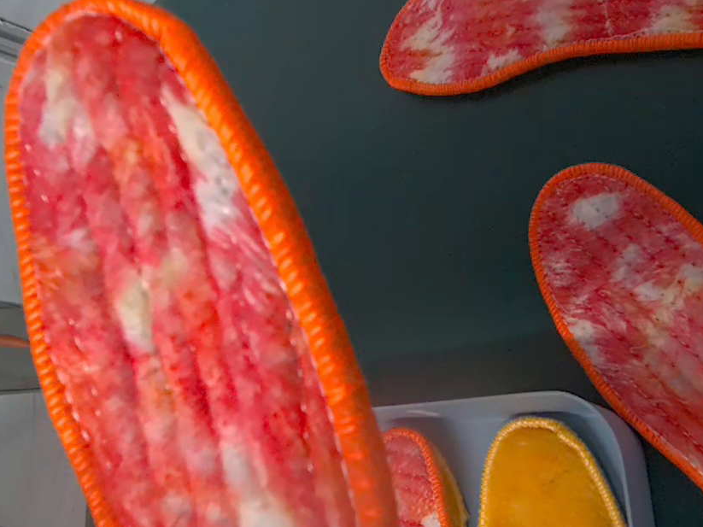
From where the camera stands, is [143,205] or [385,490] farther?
[143,205]

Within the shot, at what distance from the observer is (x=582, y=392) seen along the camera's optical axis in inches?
10.44

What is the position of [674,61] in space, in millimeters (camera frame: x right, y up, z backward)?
(145, 83, -262)

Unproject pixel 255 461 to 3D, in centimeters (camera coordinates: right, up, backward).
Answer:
(-1.7, -3.2, -9.9)

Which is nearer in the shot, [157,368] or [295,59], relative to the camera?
[157,368]

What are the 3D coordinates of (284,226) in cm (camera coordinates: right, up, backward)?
(-1.0, 0.5, -9.0)

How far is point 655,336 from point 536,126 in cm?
11.9

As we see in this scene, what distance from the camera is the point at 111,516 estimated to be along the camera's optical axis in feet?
0.383

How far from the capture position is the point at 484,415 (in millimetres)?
291

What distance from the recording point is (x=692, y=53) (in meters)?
0.257

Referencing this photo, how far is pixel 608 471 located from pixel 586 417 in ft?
0.074

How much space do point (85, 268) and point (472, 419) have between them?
22.5cm

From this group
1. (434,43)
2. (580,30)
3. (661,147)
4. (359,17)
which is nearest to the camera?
(661,147)

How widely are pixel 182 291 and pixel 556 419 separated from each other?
0.209 m

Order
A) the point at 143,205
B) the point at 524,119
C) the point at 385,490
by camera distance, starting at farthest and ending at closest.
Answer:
1. the point at 524,119
2. the point at 143,205
3. the point at 385,490

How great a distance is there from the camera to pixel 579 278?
0.877 feet

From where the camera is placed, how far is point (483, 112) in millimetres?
331

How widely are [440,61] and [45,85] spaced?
269 millimetres

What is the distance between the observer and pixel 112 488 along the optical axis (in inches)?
4.61

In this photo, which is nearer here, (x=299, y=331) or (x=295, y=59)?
(x=299, y=331)

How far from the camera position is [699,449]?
0.223 m

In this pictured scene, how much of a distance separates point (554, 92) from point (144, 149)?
0.248 metres

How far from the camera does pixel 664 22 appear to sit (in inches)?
10.26
